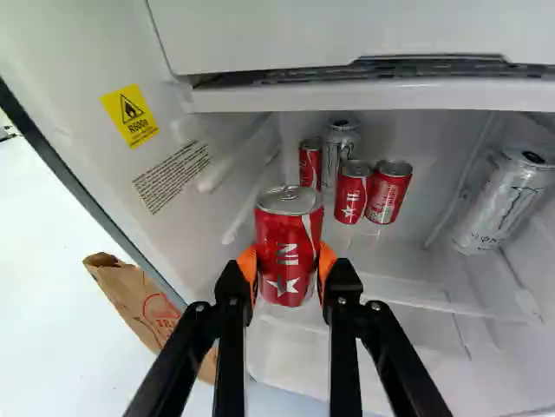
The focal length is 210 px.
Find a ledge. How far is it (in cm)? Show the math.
Pixel: (347, 97)
Edges: (372, 81), (372, 109)
Span in pixels = 109 − 81 = 28 px
Physical span ≈ 1.7 cm
Depth = focal length × physical span / span in pixels = 210 × 1.7 / 28 = 12.8 cm
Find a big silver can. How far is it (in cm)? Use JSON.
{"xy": [502, 201], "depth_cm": 25.3}
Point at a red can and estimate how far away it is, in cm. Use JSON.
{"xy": [288, 248], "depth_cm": 17.1}
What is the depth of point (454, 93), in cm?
12.4
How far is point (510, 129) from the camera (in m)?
0.30
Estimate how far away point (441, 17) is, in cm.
9.9
